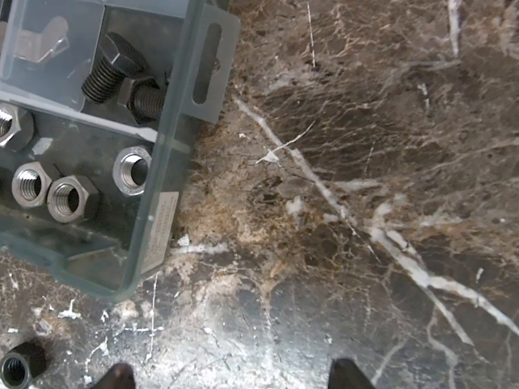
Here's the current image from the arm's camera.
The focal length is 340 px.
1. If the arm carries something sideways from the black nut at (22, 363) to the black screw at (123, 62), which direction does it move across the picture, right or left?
right
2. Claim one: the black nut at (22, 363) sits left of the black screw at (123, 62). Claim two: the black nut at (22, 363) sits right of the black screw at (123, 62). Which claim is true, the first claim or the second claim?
the first claim
